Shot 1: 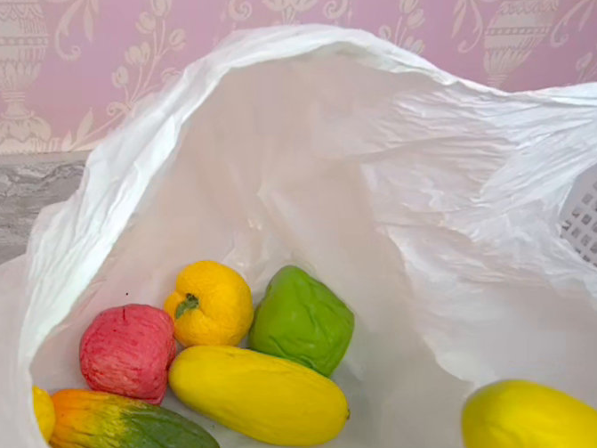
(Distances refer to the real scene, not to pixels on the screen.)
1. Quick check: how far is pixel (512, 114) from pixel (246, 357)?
~229 mm
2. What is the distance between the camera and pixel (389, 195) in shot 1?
~298 mm
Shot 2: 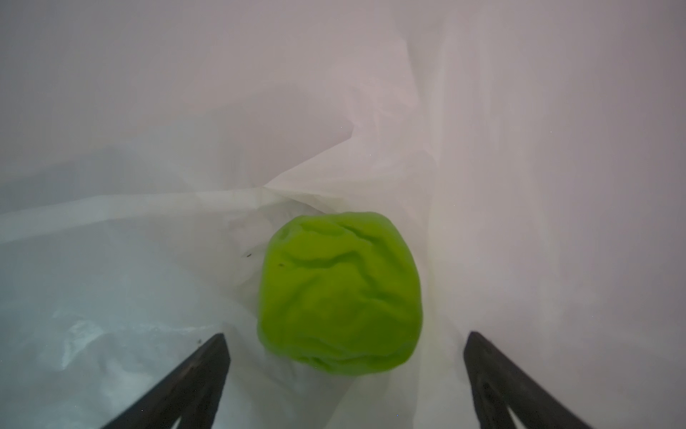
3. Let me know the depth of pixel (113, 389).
~112 mm
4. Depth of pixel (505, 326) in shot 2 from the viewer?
~183 mm
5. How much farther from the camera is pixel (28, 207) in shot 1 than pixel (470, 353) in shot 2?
456 mm
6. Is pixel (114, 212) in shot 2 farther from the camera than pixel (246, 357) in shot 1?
Nope
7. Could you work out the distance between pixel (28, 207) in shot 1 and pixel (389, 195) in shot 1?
~391 mm
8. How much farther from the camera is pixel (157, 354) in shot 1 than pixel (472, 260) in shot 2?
191 mm
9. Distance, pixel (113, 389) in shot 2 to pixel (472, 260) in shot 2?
~228 mm
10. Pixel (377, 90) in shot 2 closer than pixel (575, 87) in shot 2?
Yep
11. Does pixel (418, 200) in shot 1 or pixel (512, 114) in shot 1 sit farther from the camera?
Pixel (418, 200) in shot 1
